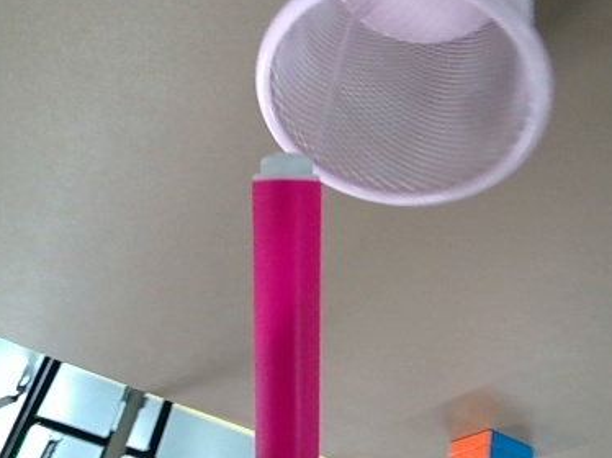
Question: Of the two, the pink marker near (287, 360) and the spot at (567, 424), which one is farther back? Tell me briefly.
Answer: The spot at (567, 424) is more distant.

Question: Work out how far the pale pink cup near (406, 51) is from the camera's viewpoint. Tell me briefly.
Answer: 10.0 inches or so.

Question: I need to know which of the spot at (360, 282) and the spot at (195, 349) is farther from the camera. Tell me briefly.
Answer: The spot at (195, 349).

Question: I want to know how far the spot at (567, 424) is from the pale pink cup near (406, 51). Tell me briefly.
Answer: Estimated: 17.6 inches.

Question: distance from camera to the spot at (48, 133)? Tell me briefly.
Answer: Approximately 14.9 inches.

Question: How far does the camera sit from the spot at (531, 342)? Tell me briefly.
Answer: Estimated at 18.4 inches.

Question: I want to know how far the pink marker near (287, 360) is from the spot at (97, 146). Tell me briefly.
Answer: approx 11.2 inches

